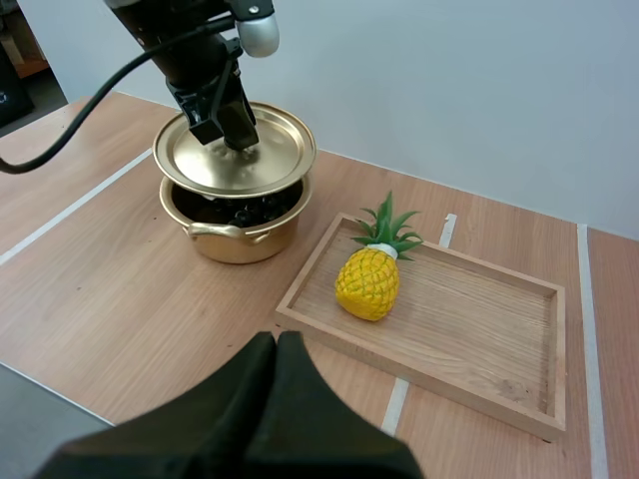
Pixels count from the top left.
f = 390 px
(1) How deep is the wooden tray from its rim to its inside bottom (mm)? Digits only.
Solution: 16
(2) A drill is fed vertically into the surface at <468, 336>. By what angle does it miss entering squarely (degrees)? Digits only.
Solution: 1
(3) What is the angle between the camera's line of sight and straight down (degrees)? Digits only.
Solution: 44
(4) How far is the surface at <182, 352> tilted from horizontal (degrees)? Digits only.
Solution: 0
